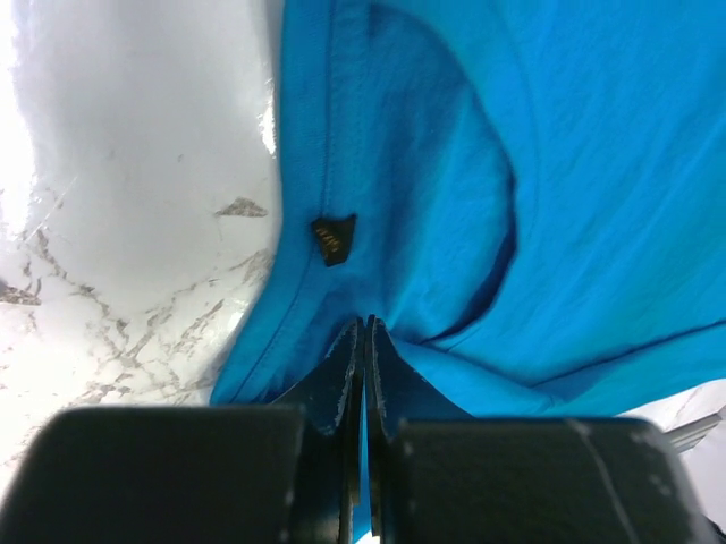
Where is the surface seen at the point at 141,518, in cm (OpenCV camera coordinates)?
(-1.5, 1.6, 2.9)

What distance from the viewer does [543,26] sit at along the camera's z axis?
0.424 feet

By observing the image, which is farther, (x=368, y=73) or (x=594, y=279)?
(x=594, y=279)

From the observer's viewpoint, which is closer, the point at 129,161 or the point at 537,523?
the point at 537,523

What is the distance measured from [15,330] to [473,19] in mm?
150

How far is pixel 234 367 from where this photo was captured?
16.2cm

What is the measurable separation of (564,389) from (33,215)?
0.301m

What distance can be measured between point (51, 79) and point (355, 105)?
0.069m

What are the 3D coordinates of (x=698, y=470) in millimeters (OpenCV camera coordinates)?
(569, 341, 761)

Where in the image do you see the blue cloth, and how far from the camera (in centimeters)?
(567, 170), 17.4 centimeters

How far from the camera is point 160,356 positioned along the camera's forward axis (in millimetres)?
148

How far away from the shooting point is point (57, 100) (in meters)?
0.094

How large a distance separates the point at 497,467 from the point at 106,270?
0.404ft

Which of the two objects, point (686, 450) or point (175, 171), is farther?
point (686, 450)

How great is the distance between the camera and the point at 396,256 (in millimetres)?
155

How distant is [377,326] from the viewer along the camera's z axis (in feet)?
0.450

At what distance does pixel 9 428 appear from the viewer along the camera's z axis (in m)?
0.140

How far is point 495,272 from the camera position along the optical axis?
0.634ft
